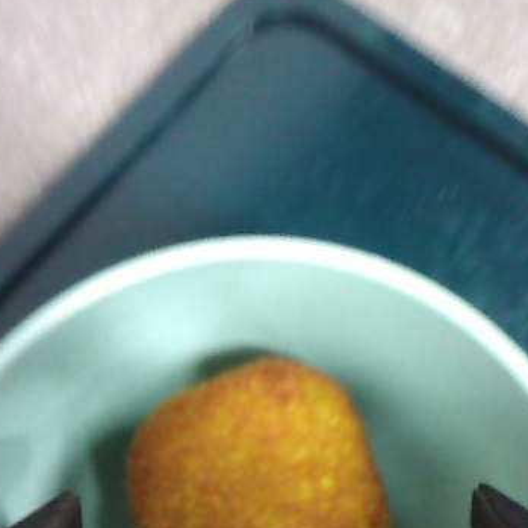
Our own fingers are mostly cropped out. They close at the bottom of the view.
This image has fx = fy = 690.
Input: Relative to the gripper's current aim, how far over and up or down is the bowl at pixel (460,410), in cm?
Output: 3.8 centimetres right; 0.6 centimetres up.
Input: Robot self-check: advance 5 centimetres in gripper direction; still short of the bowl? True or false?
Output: False.
